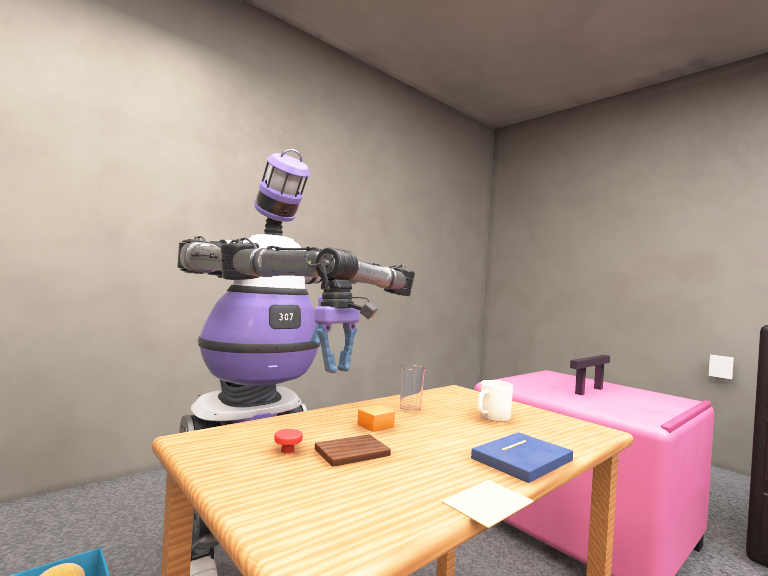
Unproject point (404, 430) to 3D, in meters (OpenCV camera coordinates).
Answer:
(0.049, 0.343, 1.000)

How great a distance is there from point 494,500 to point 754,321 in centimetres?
293.3

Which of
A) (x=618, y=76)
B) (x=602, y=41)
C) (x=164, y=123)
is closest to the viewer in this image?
(x=164, y=123)

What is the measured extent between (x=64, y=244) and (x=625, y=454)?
2.525 m

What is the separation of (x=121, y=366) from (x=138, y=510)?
696 mm

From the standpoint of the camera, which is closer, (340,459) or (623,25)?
(340,459)

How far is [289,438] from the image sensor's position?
2.671ft

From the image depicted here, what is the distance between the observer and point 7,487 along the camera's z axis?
185.8cm

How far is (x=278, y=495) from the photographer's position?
664 mm

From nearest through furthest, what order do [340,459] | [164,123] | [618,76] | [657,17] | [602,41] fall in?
[340,459], [164,123], [657,17], [602,41], [618,76]

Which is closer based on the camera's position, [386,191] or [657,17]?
[657,17]

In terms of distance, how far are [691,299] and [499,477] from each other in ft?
9.444

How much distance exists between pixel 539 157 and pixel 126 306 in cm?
345.3

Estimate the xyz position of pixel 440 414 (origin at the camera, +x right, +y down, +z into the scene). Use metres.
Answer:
(0.156, 0.348, 1.146)

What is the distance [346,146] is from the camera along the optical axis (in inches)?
117.70

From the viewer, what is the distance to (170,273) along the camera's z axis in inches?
88.99

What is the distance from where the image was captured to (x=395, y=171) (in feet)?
10.867

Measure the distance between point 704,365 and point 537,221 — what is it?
1676 mm

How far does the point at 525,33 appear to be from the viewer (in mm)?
2612

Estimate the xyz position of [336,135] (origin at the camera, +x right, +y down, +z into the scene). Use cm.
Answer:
(-33.4, -107.3, 292.9)

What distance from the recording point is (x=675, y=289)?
2.971 metres

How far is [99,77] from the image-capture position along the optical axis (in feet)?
6.609

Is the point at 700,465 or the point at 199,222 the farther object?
the point at 199,222
